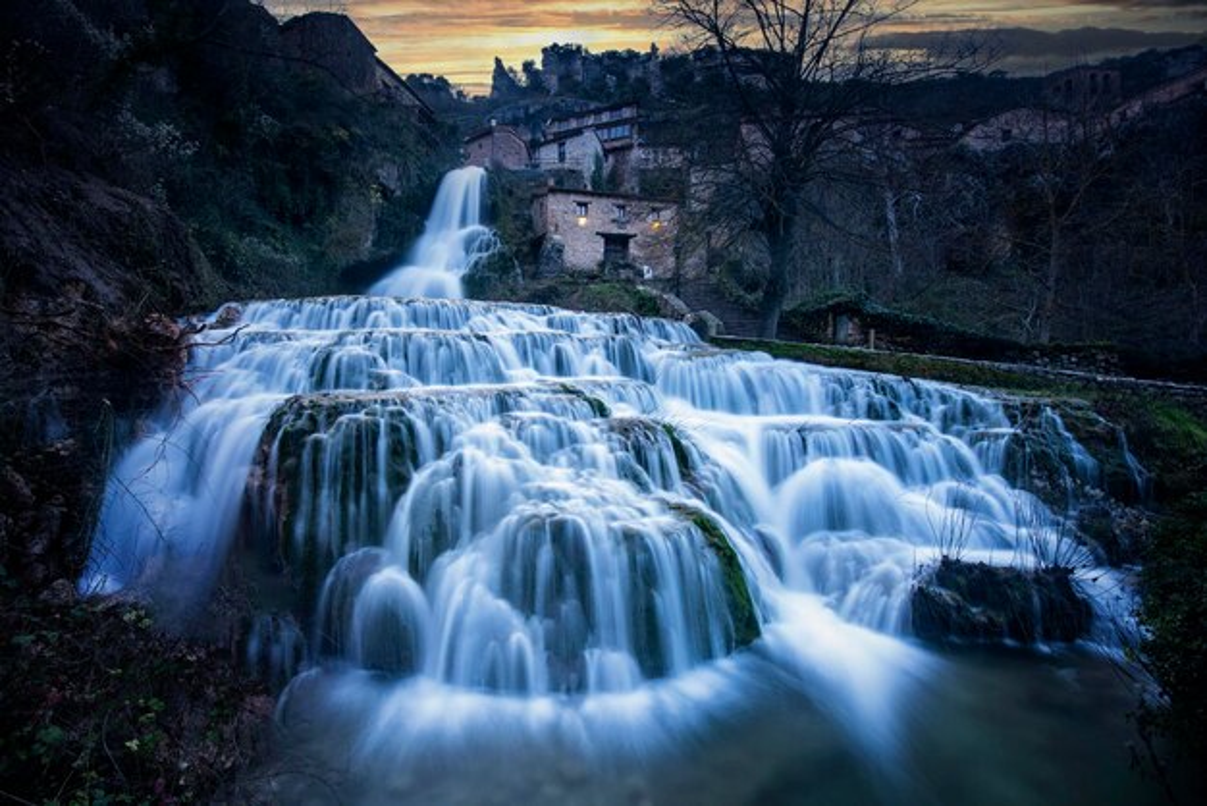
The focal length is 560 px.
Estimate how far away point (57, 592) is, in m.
4.48
